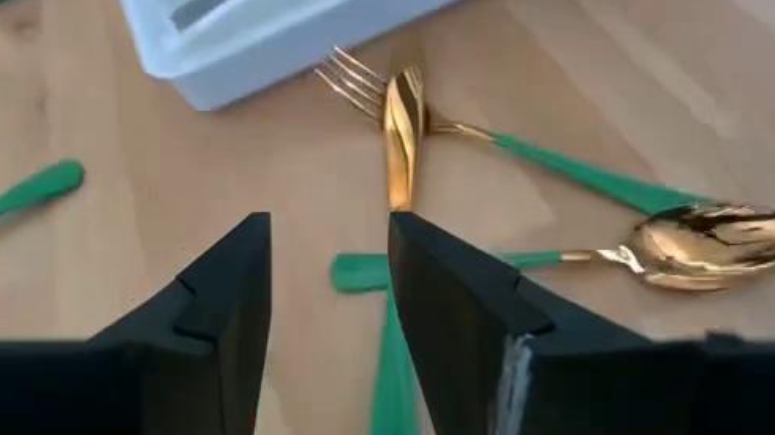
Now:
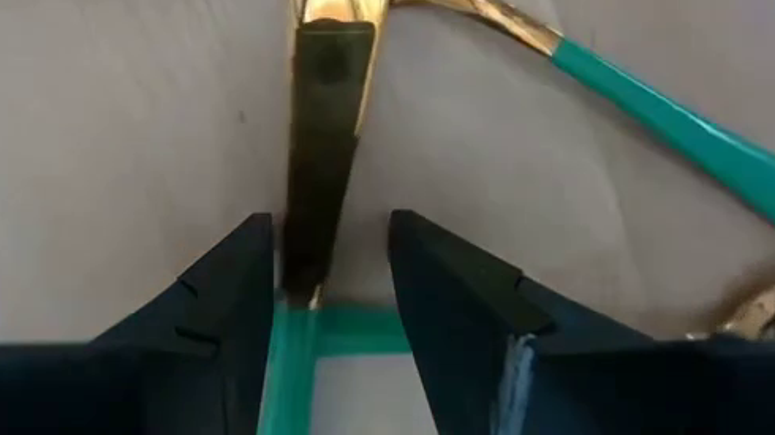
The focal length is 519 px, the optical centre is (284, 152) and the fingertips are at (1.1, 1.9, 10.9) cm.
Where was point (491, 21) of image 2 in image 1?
[466, 133]
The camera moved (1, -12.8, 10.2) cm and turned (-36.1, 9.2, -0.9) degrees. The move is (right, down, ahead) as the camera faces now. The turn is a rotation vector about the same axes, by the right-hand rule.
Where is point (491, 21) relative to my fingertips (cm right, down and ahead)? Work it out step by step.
Match in image 1: (466, 133)
Lens distortion: small
Corrected for the turn = (466, 133) rotated by (36.1, -9.2, 0.9) degrees = (412, -242)
Shift in y = -242 - 21 = -263 px
Pixels from centre = -242 - 152 = -394 px
Depth = (focal length * move down - pixels from centre * move ahead) / shift = (519 * (-12.8) - (-394) * 10.2) / (-263) = (-6643.2 - (-4018.8)) / (-263) = -2624.4 / (-263) = 10.0 cm
Right of the camera = (x - centre x) * depth / focal length = (491 - 284) * 10.0 / 519 = 4.0 cm
Down from the camera = (y - centre y) * depth / focal length = (21 - 152) * 10.0 / 519 = -2.5 cm
Offset = (right, down, depth) - fingertips = (4.0, -2.5, 10.0) - (1.1, 1.9, 10.9) = (2.9, -4.4, -0.9) cm
Would closing now pinch that exact spot? no
